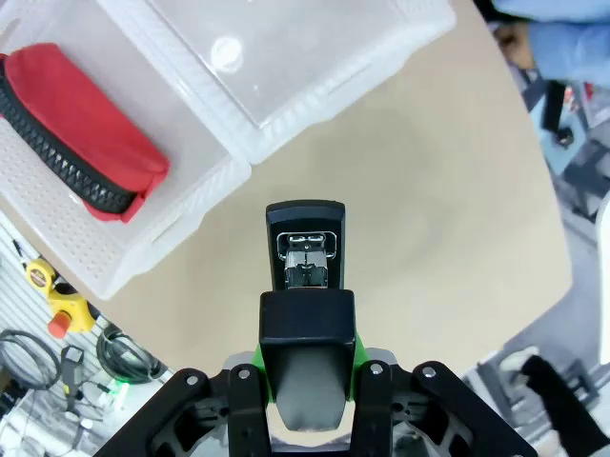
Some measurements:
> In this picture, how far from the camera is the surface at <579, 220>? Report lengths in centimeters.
Close to 144.9 cm.
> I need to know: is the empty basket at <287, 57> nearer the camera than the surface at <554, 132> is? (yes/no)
yes
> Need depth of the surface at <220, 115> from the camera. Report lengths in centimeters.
The surface at <220, 115> sits about 25.8 cm away.
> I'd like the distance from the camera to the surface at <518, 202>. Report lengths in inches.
Approximately 15.4 in.
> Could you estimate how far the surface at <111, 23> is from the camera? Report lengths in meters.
It's about 0.260 m away.
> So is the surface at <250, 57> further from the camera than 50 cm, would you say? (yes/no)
no
